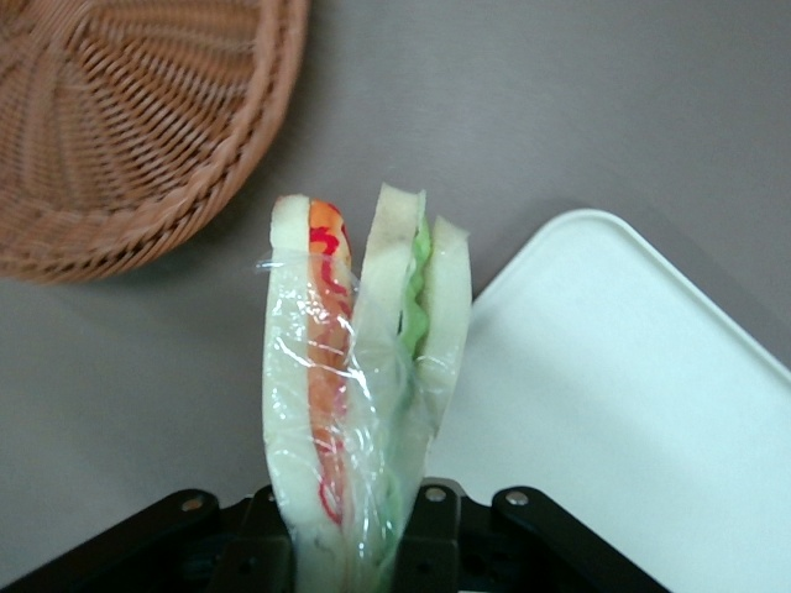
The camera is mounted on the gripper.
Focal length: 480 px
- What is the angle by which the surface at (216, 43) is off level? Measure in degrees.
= 3
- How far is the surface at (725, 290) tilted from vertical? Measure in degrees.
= 90
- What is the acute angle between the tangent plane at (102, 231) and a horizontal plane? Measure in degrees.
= 51
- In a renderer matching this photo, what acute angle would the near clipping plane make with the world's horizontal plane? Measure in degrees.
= 13
